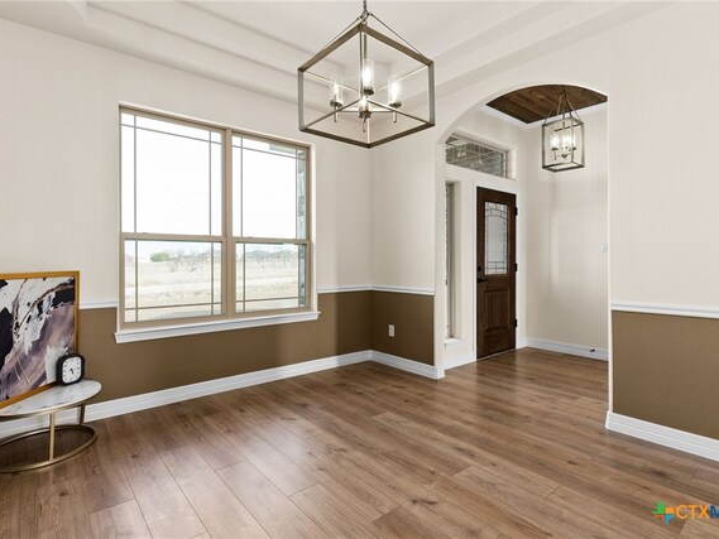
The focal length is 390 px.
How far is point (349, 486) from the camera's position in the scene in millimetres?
2056

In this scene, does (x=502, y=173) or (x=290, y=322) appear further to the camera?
(x=502, y=173)

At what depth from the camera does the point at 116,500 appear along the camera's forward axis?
193 cm

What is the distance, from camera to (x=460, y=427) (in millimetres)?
2794

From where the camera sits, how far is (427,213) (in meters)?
4.05

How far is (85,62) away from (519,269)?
16.9 ft

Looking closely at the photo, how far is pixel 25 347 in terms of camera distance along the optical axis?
241 centimetres

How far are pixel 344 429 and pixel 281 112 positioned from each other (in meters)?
3.02

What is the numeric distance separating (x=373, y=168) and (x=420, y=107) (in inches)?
35.0

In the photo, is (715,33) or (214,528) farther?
(715,33)

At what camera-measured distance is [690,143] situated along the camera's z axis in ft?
7.89

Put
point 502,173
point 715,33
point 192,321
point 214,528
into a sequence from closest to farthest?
point 214,528
point 715,33
point 192,321
point 502,173

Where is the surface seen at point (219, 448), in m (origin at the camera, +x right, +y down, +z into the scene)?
(-0.89, 1.14, 2.47)

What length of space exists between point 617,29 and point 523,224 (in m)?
2.92

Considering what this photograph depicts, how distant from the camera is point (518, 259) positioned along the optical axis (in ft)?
17.6

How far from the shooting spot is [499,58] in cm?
312

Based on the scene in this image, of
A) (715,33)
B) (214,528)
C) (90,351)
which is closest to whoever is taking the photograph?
(214,528)

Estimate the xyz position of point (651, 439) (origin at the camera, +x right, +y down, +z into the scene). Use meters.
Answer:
(1.89, 1.11, 2.55)

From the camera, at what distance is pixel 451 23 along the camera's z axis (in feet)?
10.7

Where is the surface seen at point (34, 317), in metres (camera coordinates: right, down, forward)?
(-2.07, 0.31, 2.47)

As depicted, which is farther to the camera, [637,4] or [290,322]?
[290,322]

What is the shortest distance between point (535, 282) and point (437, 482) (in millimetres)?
3955

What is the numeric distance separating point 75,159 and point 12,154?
35 cm
